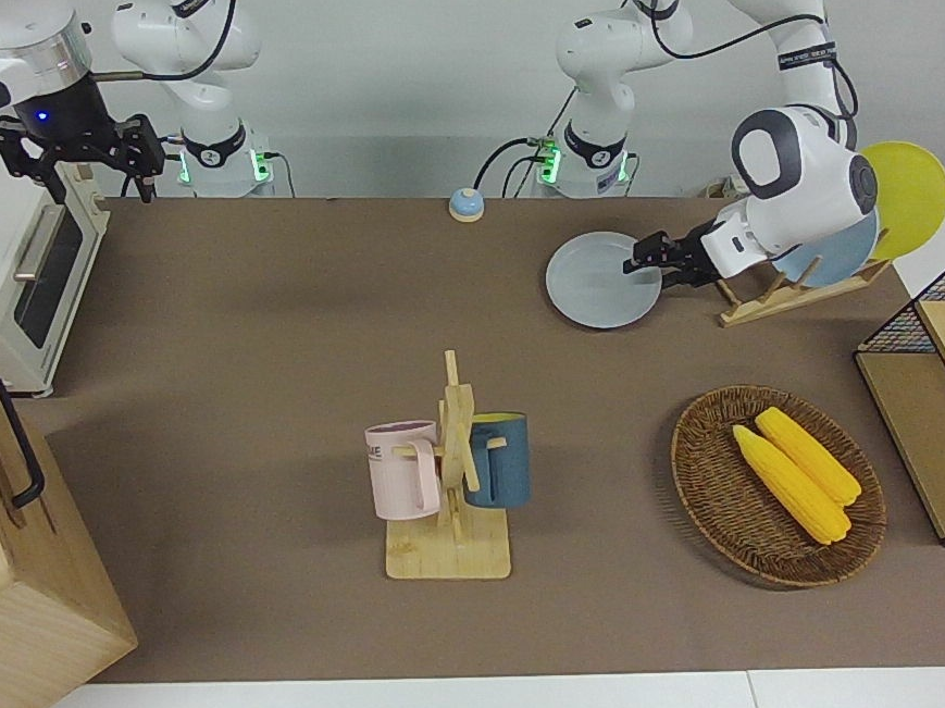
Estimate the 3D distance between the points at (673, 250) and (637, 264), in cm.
6.8
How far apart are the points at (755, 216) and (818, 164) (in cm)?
9.6
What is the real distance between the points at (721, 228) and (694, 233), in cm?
8.2
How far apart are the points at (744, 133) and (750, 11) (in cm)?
15.8
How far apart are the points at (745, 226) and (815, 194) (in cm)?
9.4
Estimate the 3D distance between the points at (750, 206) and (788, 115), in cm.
11.9
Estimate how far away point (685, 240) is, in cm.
97.4
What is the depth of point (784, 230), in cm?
84.7
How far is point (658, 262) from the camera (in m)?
1.01
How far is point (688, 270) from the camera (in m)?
1.02
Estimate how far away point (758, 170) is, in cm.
84.0
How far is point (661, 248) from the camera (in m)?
0.97
